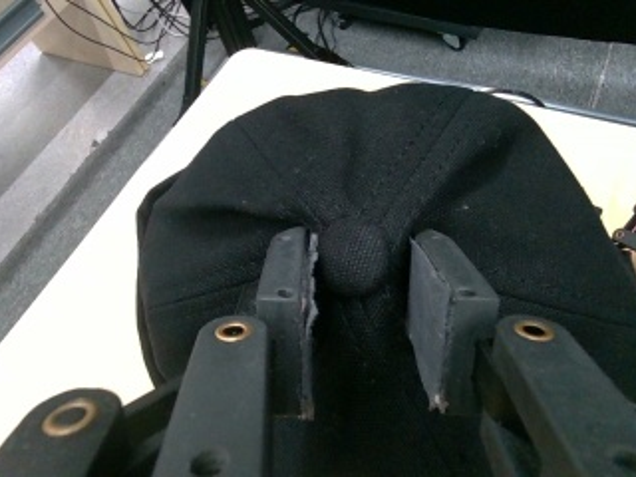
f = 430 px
Input: Taking depth into account, what's the distance between the surface at (565, 313) and the surface at (159, 40) (meters)? Leave out the unit.
Output: 1.806
Input: Estimate how far from the lens the surface at (8, 414) is. (in meters) Leave out the unit.
Output: 0.382
Input: From where this photo was taken, how far away is the black cap at pixel (450, 179) (meters)? Leave out the unit.
Output: 0.105
